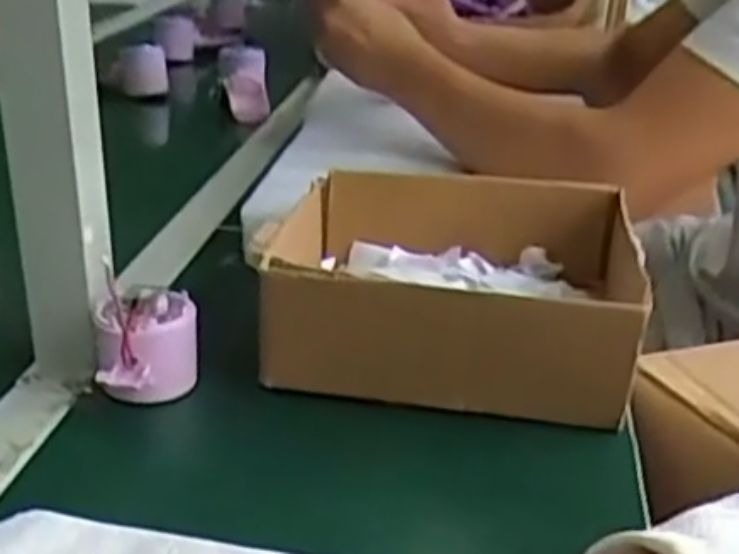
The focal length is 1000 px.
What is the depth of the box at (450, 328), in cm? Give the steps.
Endpoints: (258, 262), (651, 308)
Actual size: about 24.5 cm
Size in pixels = sqrt((651 - 258)^2 + (308 - 262)^2) = 396 px
Depth = focal length * actual size / size in pixels = 1000 * 24.5 / 396 = 61.9 cm
